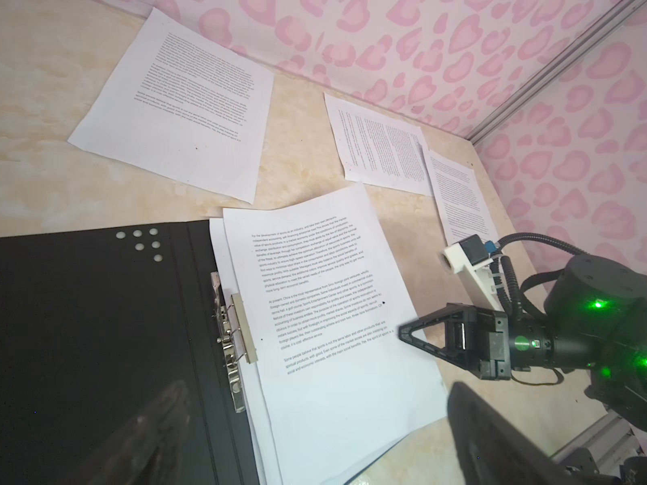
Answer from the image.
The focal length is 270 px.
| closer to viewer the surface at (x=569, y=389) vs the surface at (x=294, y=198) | The surface at (x=294, y=198). |
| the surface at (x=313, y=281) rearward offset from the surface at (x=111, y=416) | 143 mm. |
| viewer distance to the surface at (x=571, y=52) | 687 mm. |
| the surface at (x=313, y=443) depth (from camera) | 282 mm. |
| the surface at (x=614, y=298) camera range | 254 mm. |
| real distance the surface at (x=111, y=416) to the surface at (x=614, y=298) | 446 mm. |
